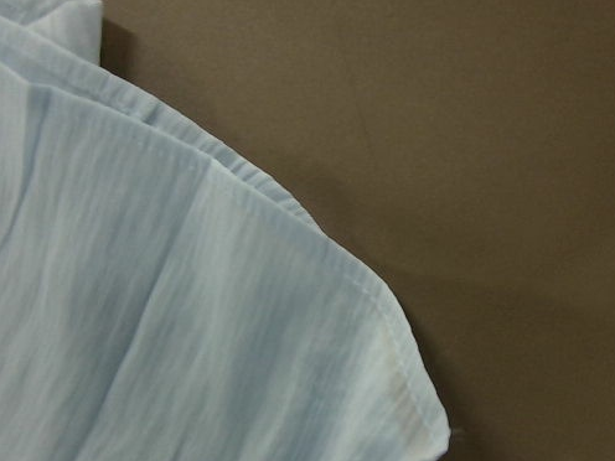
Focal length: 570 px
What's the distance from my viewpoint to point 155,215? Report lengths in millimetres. Around 192 millimetres
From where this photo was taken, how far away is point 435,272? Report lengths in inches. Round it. Around 7 inches
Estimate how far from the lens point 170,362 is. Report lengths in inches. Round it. Around 7 inches
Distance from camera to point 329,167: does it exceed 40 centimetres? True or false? False
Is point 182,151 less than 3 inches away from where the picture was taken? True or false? False
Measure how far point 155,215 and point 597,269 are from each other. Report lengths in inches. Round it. Around 5 inches
